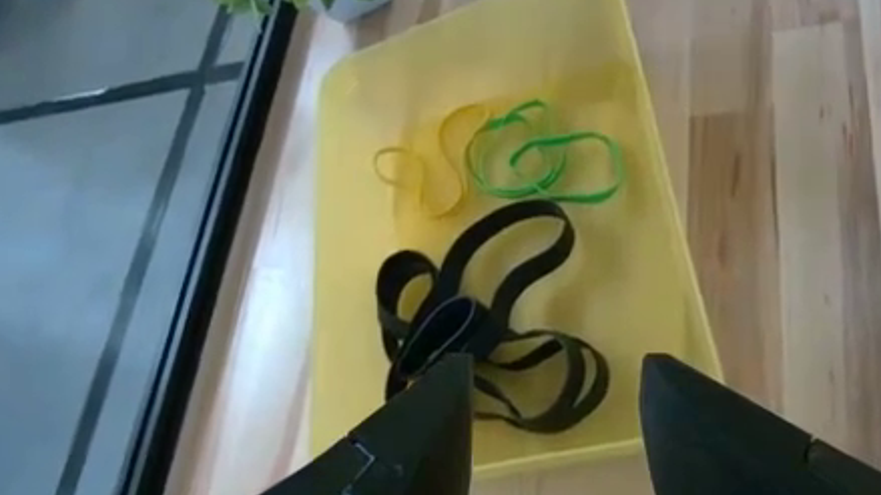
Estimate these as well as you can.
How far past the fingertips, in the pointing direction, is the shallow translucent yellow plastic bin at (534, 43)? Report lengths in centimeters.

31.7 cm

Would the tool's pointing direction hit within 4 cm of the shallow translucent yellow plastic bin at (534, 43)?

No

